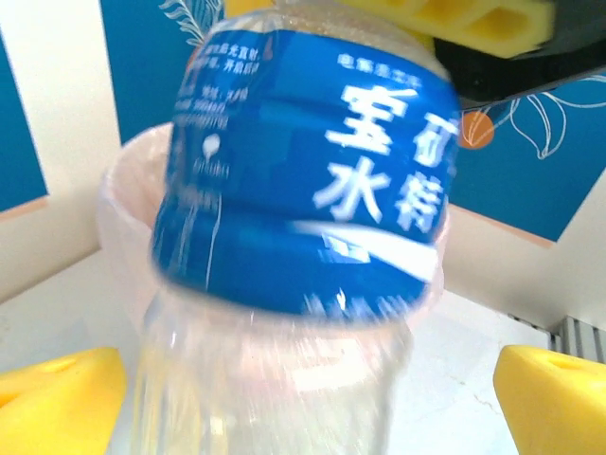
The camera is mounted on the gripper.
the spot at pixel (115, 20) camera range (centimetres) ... 50.3
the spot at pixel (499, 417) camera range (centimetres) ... 47.1
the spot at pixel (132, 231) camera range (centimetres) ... 20.7
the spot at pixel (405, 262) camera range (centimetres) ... 6.8
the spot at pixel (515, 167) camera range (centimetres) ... 58.6
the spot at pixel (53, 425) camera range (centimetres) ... 7.0
